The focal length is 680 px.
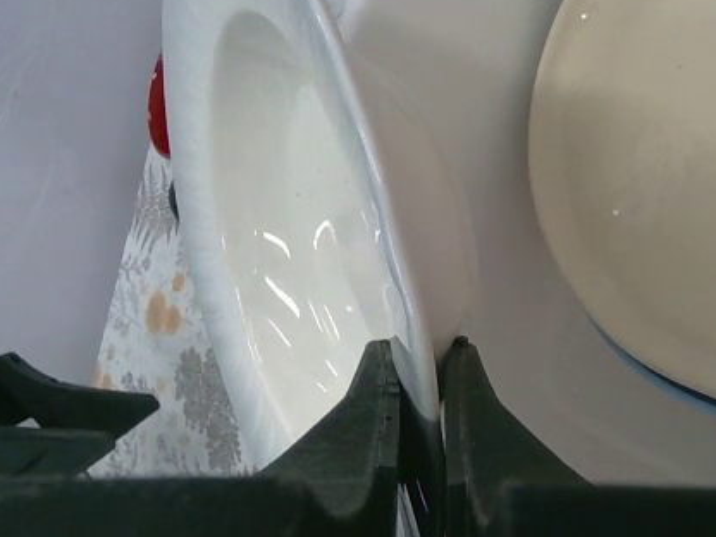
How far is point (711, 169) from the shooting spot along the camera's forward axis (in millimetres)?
197

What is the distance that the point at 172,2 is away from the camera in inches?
8.43

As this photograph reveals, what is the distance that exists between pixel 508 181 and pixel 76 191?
641 millimetres

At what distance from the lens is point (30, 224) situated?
0.78 meters

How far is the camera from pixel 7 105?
73.5 cm

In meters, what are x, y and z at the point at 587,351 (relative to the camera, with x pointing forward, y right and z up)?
(0.311, 0.109, -0.040)

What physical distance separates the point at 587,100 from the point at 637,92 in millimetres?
20

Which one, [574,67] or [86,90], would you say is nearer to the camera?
[574,67]

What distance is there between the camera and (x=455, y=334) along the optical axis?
138 mm

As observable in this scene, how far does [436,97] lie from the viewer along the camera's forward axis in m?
0.25

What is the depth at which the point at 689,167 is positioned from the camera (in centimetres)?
20.3

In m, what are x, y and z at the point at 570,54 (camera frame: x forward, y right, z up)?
(0.250, 0.081, 0.082)

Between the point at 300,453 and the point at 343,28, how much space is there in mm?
187

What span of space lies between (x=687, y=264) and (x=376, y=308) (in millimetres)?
97

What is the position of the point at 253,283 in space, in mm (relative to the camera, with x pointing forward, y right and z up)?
(237, -35, -5)

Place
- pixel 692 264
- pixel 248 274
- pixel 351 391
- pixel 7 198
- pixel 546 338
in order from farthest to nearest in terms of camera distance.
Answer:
1. pixel 7 198
2. pixel 546 338
3. pixel 248 274
4. pixel 692 264
5. pixel 351 391

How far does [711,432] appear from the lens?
26.2 cm

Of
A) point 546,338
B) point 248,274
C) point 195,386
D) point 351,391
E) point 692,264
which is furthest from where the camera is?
point 195,386

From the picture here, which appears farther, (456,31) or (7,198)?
(7,198)

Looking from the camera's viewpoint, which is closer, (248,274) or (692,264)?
(692,264)

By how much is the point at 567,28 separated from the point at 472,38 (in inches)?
1.46

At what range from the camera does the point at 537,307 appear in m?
0.32

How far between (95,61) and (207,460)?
448mm
